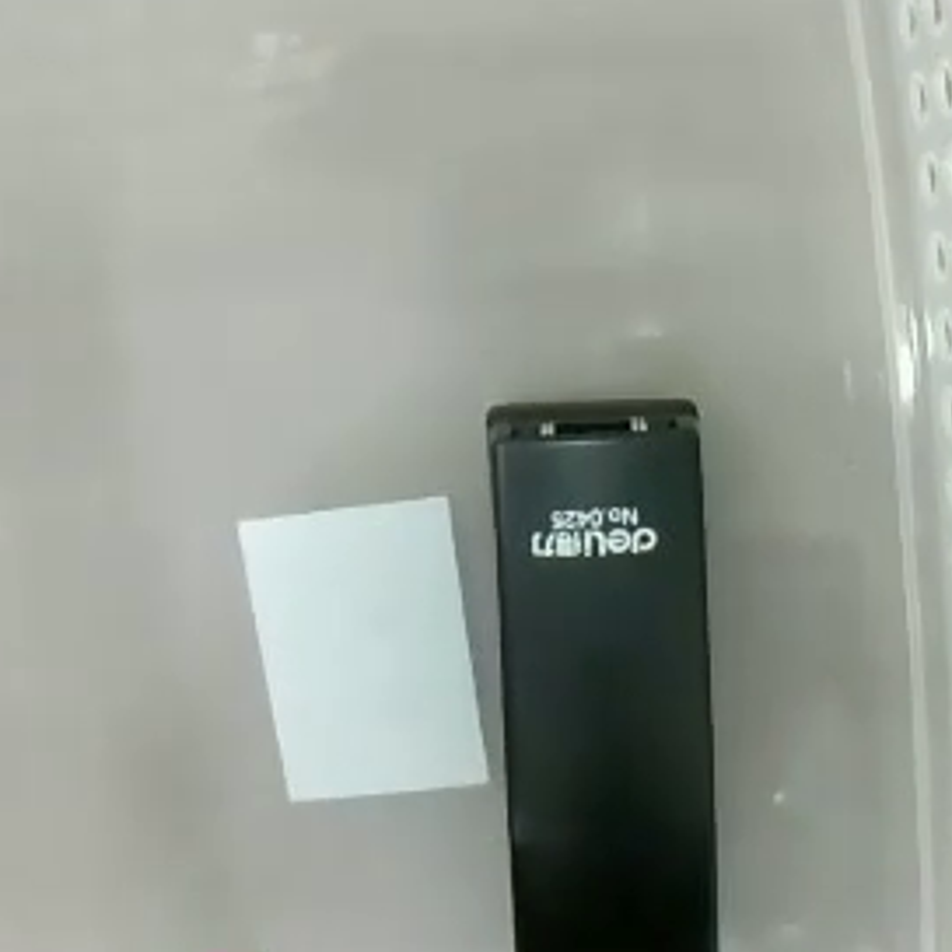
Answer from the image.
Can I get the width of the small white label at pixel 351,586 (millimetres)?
35 millimetres

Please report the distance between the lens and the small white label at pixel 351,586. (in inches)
8.1 inches

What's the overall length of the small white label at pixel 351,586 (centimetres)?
4.9 centimetres

